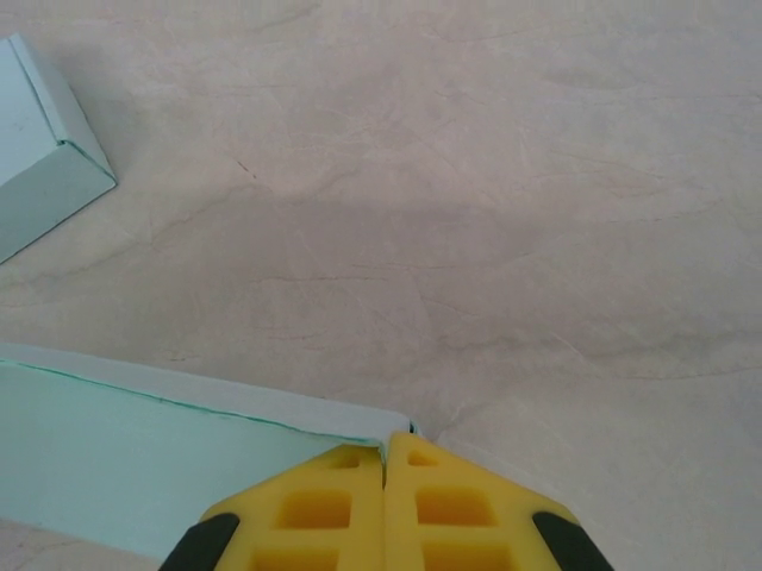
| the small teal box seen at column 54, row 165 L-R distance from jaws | left by 17.6 centimetres |
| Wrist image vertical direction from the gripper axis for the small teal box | up |
